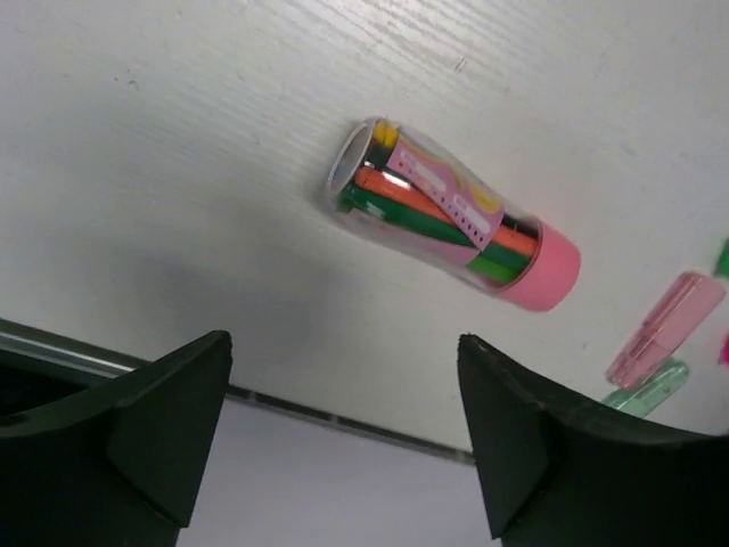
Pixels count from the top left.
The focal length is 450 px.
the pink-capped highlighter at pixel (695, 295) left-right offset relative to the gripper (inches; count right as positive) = +8.5
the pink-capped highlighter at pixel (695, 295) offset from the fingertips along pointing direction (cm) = 8.6
